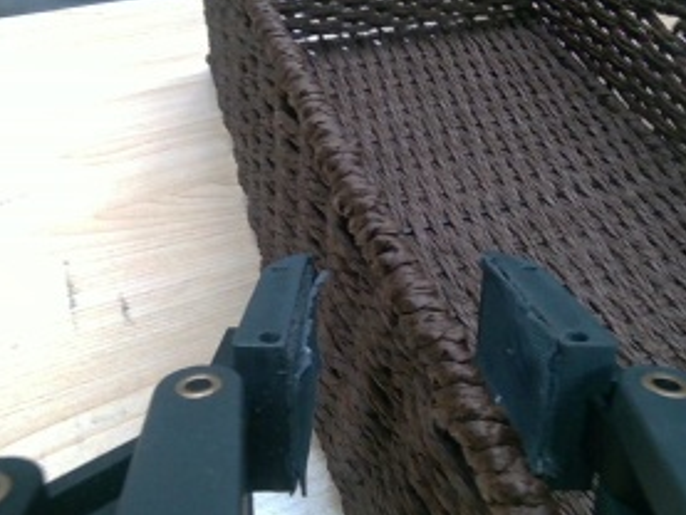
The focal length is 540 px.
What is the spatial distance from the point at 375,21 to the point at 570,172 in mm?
162

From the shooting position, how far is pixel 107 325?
0.23 m

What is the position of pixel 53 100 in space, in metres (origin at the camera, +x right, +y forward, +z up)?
(-0.182, 0.337, 0.098)

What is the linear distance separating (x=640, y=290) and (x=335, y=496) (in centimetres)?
16.2

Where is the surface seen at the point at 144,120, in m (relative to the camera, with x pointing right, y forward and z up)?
(-0.121, 0.329, 0.084)

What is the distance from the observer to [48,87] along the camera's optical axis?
1.134 ft

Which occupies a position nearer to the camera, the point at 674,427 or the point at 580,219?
the point at 674,427

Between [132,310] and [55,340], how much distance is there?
1.28 inches

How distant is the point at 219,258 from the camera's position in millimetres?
259

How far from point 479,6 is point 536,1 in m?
0.04

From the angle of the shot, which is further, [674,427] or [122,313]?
[122,313]

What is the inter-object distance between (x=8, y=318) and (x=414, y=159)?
0.21m

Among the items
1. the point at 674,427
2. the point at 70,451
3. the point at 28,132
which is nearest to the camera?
the point at 674,427

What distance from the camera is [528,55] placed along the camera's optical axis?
1.164ft

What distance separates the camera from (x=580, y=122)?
0.32 m

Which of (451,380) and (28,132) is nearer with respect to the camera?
(451,380)

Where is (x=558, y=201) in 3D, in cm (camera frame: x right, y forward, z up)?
(11.0, 27.5, 2.8)

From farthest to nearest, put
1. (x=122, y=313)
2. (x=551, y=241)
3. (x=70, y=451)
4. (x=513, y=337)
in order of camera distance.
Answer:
(x=551, y=241), (x=122, y=313), (x=70, y=451), (x=513, y=337)

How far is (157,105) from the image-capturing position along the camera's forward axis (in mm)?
340

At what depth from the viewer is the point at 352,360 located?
5.33 inches

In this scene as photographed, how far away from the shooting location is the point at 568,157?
29.6 cm

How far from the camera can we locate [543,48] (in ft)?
1.18

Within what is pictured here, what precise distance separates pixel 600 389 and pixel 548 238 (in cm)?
19.8
